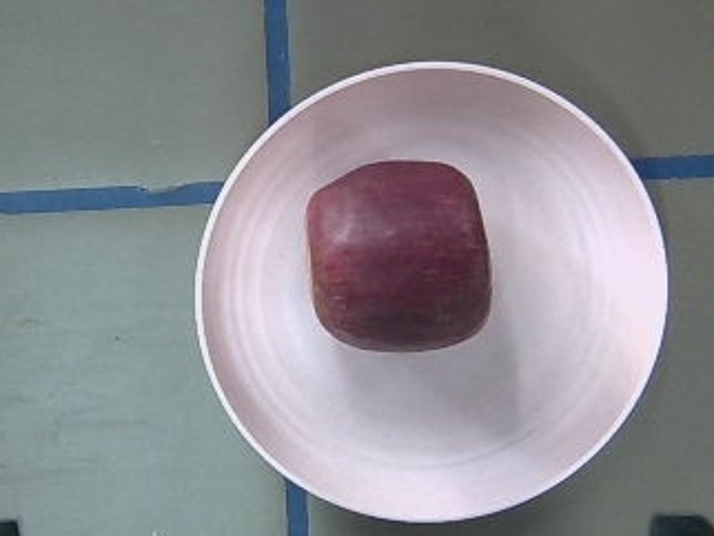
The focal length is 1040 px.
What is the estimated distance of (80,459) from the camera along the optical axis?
472 millimetres

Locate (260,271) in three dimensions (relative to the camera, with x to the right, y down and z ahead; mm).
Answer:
(-42, 1, 448)

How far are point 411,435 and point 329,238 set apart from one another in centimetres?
12.2

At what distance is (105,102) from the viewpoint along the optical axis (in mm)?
445

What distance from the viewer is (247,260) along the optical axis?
1.459 ft

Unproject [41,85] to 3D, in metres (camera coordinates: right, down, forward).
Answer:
(-0.137, -0.080, 0.442)

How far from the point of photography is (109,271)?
457 millimetres

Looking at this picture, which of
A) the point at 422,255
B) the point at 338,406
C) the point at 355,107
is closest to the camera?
the point at 422,255

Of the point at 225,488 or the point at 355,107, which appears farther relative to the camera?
the point at 225,488

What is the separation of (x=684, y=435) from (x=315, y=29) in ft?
0.808

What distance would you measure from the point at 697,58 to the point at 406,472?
0.217 metres

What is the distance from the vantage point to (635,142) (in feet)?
1.517

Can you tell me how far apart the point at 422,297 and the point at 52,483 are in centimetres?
20.9

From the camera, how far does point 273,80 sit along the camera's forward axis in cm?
44.8

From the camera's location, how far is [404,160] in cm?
44.9

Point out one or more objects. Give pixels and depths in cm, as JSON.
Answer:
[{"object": "apple", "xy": [398, 258], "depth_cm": 37.9}]

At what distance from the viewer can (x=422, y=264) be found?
14.92 inches

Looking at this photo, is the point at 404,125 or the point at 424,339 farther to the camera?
the point at 404,125
